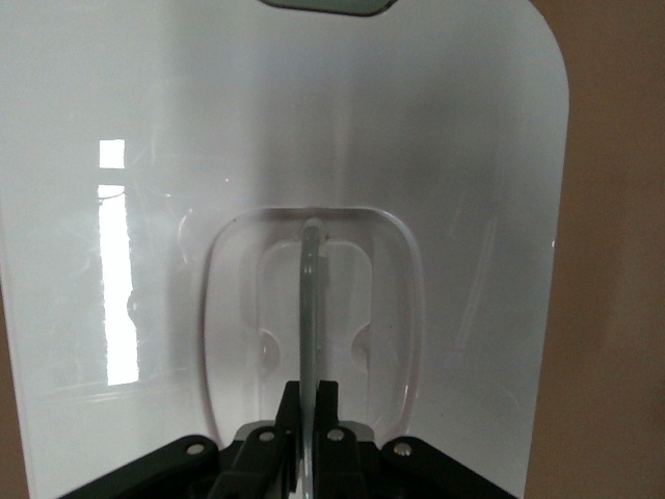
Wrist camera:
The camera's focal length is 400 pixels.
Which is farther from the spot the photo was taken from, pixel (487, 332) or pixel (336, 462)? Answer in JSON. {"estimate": "pixel (487, 332)"}
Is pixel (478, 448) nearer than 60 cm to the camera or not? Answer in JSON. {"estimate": true}
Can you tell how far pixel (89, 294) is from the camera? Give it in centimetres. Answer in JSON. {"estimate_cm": 20.8}
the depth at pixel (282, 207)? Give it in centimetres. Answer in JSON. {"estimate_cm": 22.4}
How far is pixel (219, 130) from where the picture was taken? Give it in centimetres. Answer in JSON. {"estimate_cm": 21.0}
